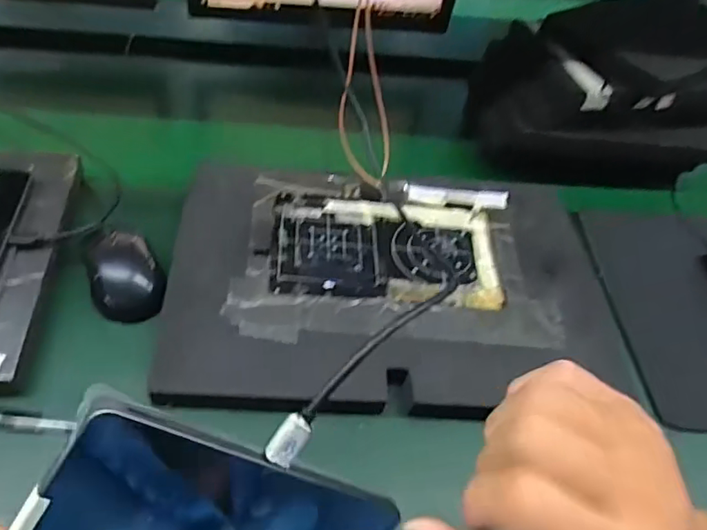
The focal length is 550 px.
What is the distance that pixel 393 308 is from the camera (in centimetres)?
48.4

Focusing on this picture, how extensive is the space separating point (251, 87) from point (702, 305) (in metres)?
0.652

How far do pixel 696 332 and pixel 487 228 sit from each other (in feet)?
0.841

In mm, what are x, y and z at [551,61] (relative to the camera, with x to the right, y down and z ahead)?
(207, -214, 603)

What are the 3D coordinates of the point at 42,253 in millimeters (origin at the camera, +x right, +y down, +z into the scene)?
(-273, -10, 463)

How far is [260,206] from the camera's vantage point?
21.04 inches

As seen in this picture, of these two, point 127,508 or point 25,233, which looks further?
point 25,233

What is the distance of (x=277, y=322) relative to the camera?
0.456 metres

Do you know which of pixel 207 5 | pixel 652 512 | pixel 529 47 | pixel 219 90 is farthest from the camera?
pixel 219 90

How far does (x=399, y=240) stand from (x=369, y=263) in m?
0.043

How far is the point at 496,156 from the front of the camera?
644 mm

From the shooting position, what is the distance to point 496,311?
19.62 inches

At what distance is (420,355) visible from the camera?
463 millimetres

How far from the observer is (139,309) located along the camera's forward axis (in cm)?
47.4

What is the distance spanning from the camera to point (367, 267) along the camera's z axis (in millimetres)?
510

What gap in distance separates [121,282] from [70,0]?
503 mm

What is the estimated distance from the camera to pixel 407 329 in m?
0.477

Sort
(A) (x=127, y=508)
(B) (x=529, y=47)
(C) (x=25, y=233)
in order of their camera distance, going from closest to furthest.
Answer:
(A) (x=127, y=508) → (C) (x=25, y=233) → (B) (x=529, y=47)

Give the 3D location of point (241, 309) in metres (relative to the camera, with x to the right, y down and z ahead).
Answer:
(-0.094, 0.038, 0.459)

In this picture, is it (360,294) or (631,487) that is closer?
(631,487)

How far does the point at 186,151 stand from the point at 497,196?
529mm

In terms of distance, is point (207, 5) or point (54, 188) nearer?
point (54, 188)

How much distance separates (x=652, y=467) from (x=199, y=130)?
31.97 inches
